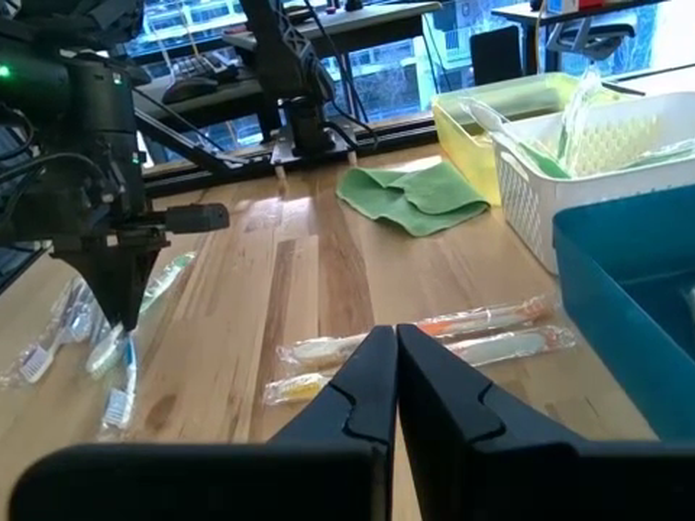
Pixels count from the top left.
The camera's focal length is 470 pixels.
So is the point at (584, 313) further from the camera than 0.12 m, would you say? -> Yes.
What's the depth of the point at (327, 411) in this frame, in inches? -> 2.6 in.
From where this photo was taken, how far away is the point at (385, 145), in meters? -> 0.687 m.
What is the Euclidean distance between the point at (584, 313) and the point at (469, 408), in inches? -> 10.4 in.
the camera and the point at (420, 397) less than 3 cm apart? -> No.
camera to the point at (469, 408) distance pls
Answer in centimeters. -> 6.5 cm.
